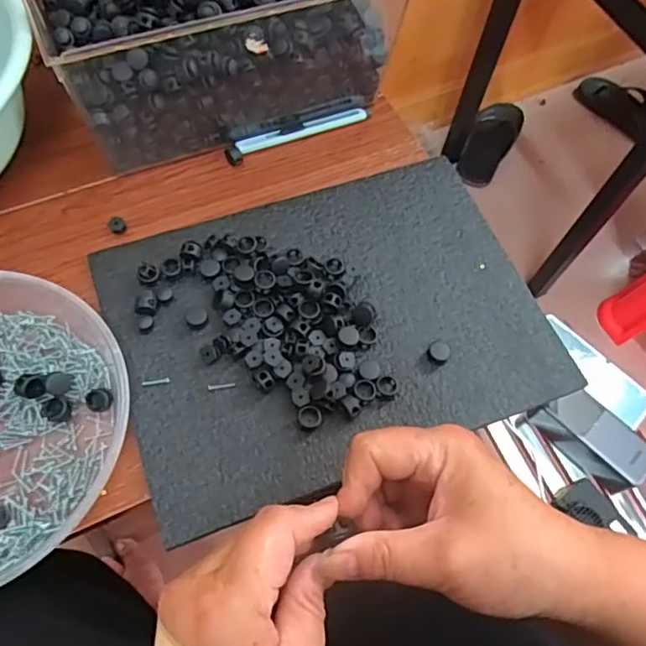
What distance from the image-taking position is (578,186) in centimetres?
127.4

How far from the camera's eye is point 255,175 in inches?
21.94

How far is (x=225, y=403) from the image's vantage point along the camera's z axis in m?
0.435

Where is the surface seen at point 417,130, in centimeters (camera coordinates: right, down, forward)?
(21.6, -44.0, 133.4)

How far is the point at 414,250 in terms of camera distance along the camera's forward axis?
51.3 cm

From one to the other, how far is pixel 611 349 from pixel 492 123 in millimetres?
564

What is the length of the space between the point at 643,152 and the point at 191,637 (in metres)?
0.895

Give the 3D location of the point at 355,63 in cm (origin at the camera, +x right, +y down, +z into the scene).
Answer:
(3.1, -24.6, 55.3)

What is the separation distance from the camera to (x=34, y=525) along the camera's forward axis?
1.270 ft

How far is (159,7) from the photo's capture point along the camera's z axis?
50.6cm

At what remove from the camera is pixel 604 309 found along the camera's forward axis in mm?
1109

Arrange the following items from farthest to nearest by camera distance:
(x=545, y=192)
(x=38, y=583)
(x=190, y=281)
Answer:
(x=545, y=192)
(x=190, y=281)
(x=38, y=583)

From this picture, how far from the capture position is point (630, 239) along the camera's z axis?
1.244m

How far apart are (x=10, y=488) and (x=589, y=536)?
36.3 centimetres

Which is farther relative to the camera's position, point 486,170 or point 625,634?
point 486,170

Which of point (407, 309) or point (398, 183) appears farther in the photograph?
point (398, 183)

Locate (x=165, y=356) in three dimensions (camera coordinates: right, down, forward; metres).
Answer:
(-0.121, 0.026, 0.450)

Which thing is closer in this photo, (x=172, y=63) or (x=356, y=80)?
(x=172, y=63)

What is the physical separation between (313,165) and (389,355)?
0.219 m

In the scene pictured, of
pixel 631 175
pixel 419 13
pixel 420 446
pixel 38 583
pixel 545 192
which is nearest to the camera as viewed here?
pixel 420 446

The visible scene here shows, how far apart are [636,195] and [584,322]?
289 millimetres

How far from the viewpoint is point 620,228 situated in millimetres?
1248

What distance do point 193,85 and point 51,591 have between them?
0.408 metres
